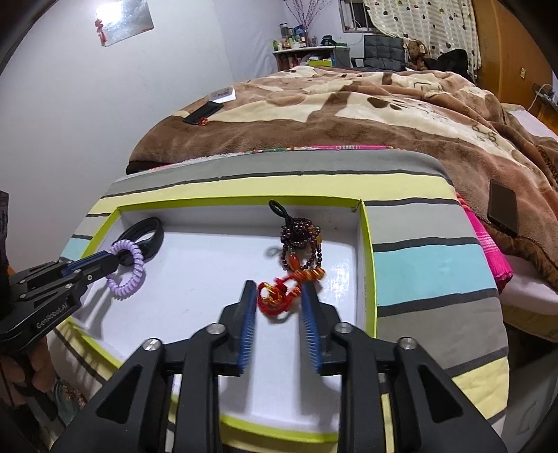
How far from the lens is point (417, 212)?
0.16m

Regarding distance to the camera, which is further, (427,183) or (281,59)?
(281,59)

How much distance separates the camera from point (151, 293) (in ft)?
0.52

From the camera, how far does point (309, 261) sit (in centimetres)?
14.4

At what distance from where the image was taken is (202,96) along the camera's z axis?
1403 millimetres

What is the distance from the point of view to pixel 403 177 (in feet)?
0.65

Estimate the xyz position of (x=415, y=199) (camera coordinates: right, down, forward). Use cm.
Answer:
(13.3, -3.4, 17.4)

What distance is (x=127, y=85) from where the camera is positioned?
0.88 meters

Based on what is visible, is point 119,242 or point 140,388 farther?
point 119,242

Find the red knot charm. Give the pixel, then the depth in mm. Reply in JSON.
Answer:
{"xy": [279, 294], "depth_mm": 129}

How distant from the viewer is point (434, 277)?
12.1cm

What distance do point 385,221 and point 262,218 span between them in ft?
0.34

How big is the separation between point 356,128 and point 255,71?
191.7cm

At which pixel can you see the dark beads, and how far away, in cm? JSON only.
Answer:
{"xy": [302, 233], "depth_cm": 14.7}

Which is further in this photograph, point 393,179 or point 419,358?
point 393,179

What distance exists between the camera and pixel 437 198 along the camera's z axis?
0.17 metres

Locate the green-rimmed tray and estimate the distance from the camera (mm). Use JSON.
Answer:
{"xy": [368, 244], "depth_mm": 121}

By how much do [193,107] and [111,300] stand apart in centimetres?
84.4

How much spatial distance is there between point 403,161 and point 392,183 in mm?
51

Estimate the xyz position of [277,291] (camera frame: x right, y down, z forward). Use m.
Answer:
(0.000, 0.036, 0.130)
